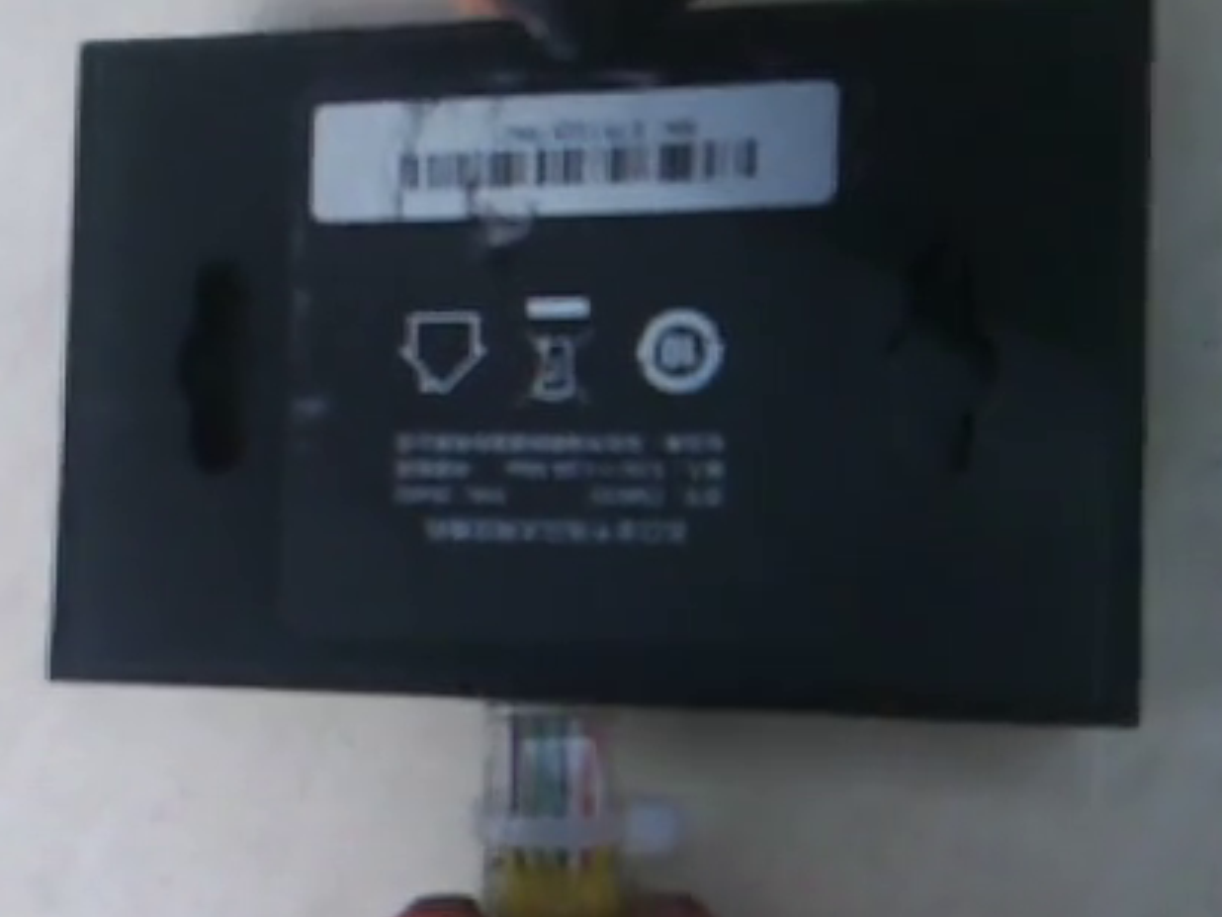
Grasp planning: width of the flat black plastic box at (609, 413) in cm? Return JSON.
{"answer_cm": 4.7}
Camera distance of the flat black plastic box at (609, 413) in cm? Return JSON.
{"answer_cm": 10.7}
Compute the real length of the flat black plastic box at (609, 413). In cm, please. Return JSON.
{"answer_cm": 8.0}
